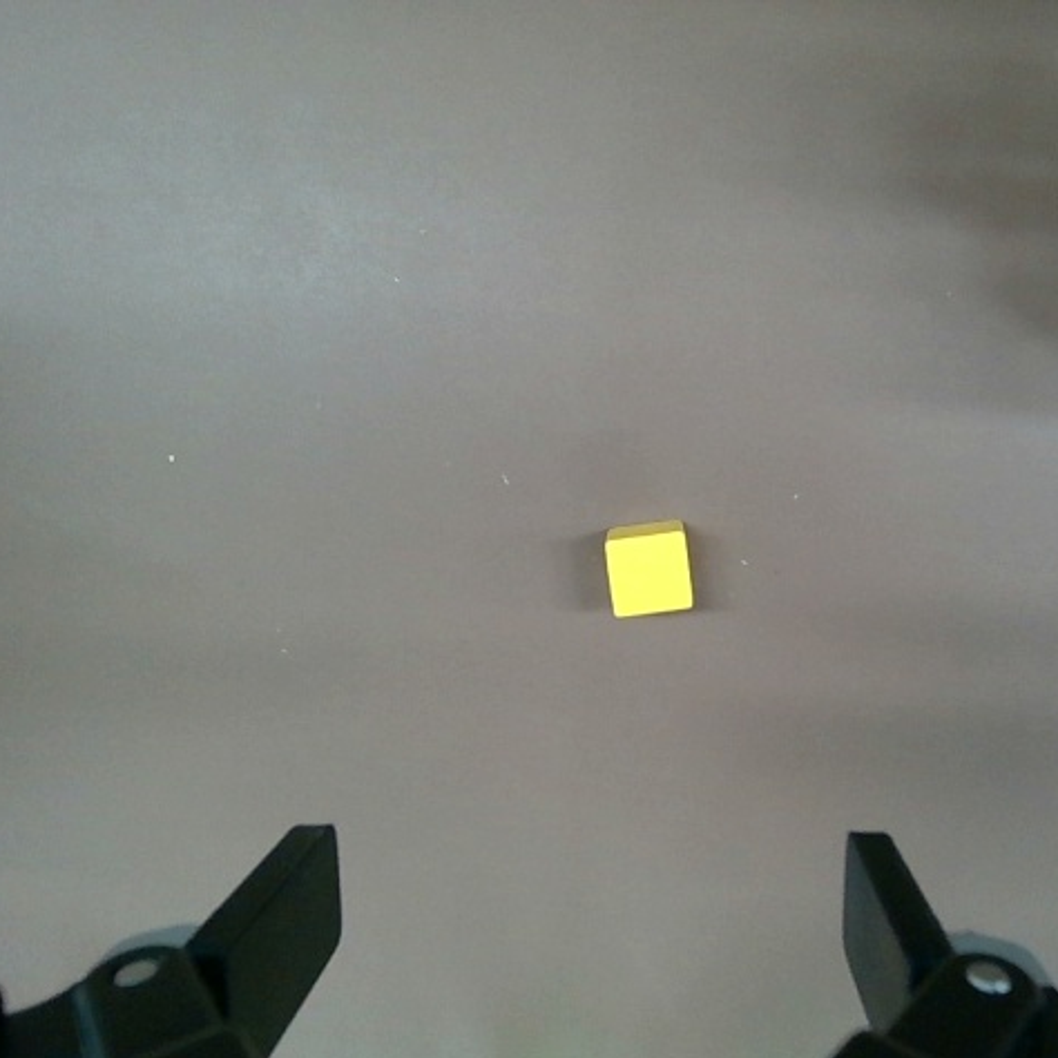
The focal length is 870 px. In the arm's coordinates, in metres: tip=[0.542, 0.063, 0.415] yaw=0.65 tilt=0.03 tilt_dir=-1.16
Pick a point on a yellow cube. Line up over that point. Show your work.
Yellow cube: pixel (648, 568)
Spot straight below the gripper: (638, 548)
Error right in the image ~ 0.006 m
Error up in the image ~ -0.012 m
Image right, in the arm's axes = (cos(yaw), sin(yaw)) = (cos(0.65), sin(0.65)) = (0.796, 0.605)
Image up, in the arm's axes = (-sin(yaw), cos(yaw)) = (-0.605, 0.796)
Move = error right * image right + error up * image up = 0.006 * (0.796, 0.605) + (-0.012) * (-0.605, 0.796) = (0.012, -0.006) m
Goal = tip + move = (0.542, 0.063) + (0.012, -0.006) = (0.554, 0.057) m
Distance to move = sqrt(0.012**2 + (-0.006)**2) = 0.013 m
Already lined up (within 0.02 m)? 0.013 < 0.02, so yes
